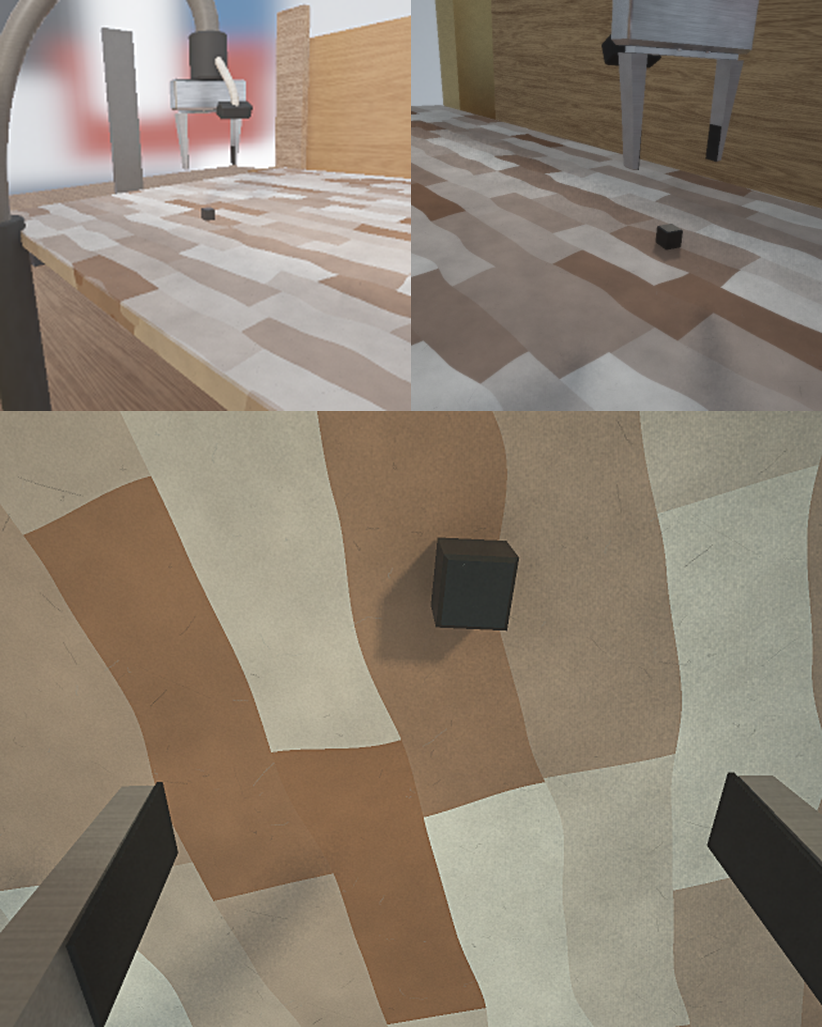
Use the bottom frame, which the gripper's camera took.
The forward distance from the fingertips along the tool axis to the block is 8 centimetres.
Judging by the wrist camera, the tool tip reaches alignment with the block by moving up.
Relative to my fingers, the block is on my right.
